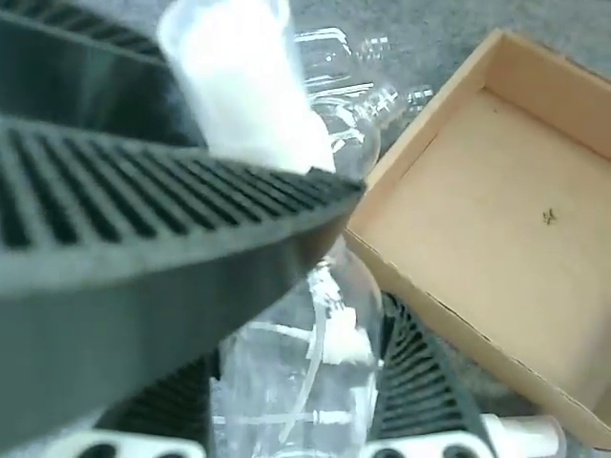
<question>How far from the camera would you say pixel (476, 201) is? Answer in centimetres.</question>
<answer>24.1 cm</answer>
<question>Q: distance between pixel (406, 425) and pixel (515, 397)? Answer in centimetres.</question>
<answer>14.5 cm</answer>
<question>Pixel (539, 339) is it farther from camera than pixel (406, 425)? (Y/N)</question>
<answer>Y</answer>
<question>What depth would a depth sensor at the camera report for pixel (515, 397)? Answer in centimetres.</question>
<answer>20.0 cm</answer>
